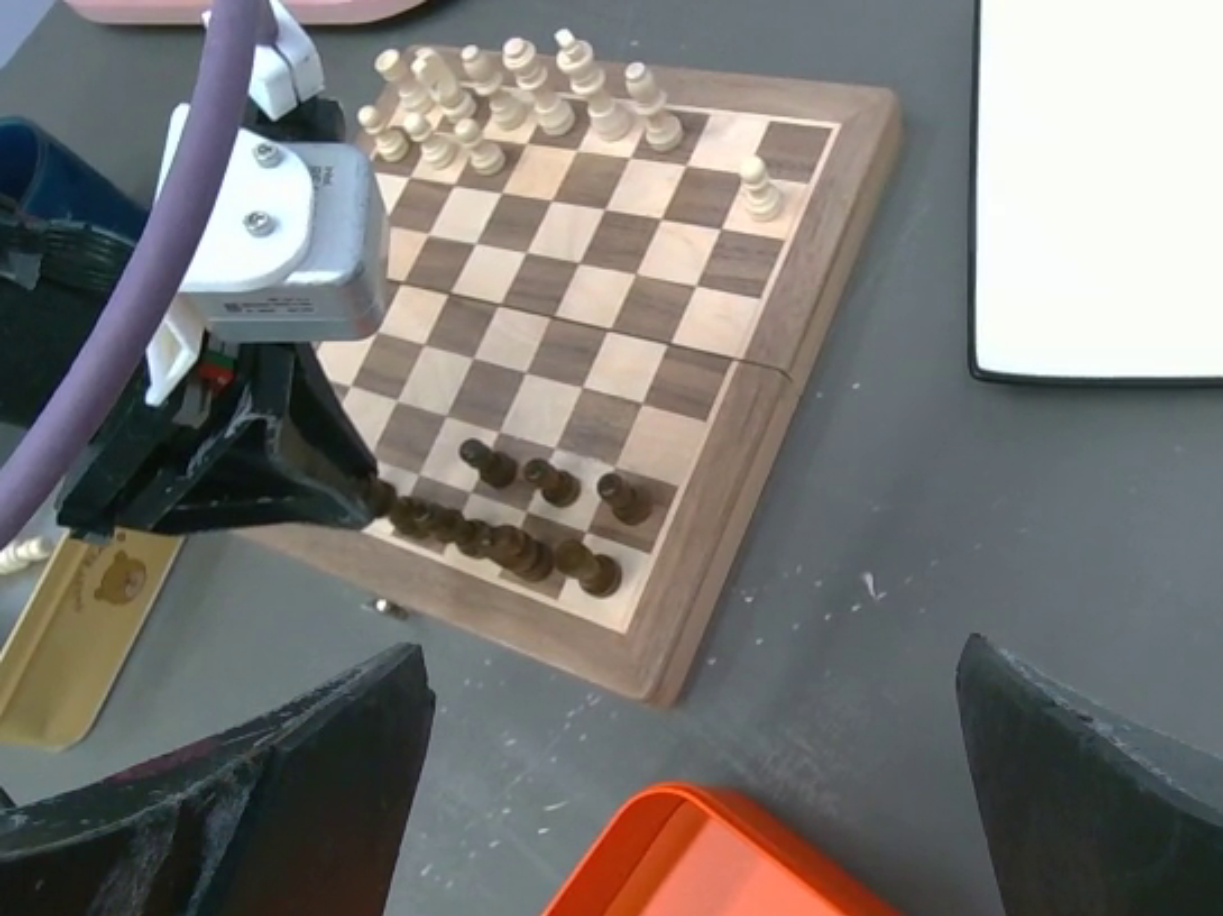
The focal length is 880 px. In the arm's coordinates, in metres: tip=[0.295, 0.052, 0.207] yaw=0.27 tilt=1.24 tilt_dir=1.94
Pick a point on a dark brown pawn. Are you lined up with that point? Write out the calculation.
Dark brown pawn: pixel (555, 483)
Spot straight below the gripper: (846, 778)
Offset right in the image ≈ -0.107 m
Offset up in the image ≈ 0.116 m
Image right, in the arm's axes = (cos(yaw), sin(yaw)) = (cos(0.27), sin(0.27)) = (0.964, 0.267)
Image up, in the arm's axes = (-sin(yaw), cos(yaw)) = (-0.267, 0.964)
Move = offset right * image right + offset up * image up = -0.107 * (0.964, 0.267) + 0.116 * (-0.267, 0.964) = (-0.134, 0.083) m
Goal = tip + move = (0.295, 0.052) + (-0.134, 0.083) = (0.161, 0.135) m
Length of the move = sqrt((-0.134)^2 + 0.083^2) = 0.158 m
Lined up (within 0.02 m)? 0.158 >= 0.02, so no
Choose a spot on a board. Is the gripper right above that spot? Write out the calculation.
Board: pixel (595, 315)
Spot straight below the gripper: (846, 778)
Offset right in the image ≈ -0.097 m
Offset up in the image ≈ 0.200 m
Image right, in the arm's axes = (cos(yaw), sin(yaw)) = (cos(0.27), sin(0.27)) = (0.964, 0.267)
Image up, in the arm's axes = (-sin(yaw), cos(yaw)) = (-0.267, 0.964)
Move = offset right * image right + offset up * image up = -0.097 * (0.964, 0.267) + 0.200 * (-0.267, 0.964) = (-0.147, 0.167) m
Goal = tip + move = (0.295, 0.052) + (-0.147, 0.167) = (0.148, 0.219) m
Length of the move = sqrt((-0.147)^2 + 0.167^2) = 0.222 m
Lined up (within 0.02 m)? 0.222 >= 0.02, so no
